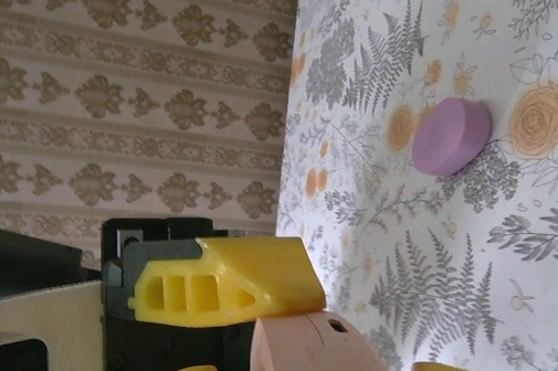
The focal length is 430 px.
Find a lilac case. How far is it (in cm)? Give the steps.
Pixel: (451, 136)
Edge pixels: (417, 169), (483, 103)
Size in the image = sqrt((483 - 417)**2 + (169 - 103)**2) = 93 px
Physical size ~ 6.1 cm
Distance = focal length * physical size / size in the image = 430 * 6.1 / 93 = 28.2 cm
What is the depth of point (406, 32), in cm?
38.2
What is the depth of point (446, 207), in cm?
31.2
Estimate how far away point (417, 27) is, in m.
0.365
